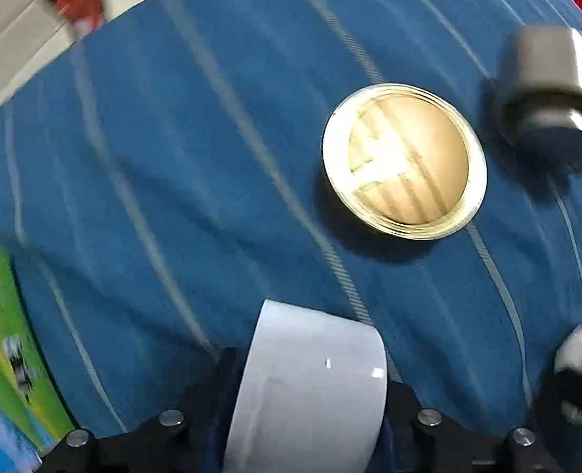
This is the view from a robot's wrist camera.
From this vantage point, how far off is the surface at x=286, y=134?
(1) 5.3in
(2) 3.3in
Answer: (1)
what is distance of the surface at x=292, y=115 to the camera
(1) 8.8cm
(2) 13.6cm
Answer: (2)
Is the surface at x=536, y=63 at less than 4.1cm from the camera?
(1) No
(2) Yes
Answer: (1)
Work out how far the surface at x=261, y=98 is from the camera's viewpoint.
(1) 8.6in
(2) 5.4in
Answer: (2)
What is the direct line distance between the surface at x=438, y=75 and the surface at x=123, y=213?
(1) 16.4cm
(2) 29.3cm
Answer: (1)
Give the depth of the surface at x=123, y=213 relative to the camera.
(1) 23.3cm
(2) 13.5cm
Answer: (2)
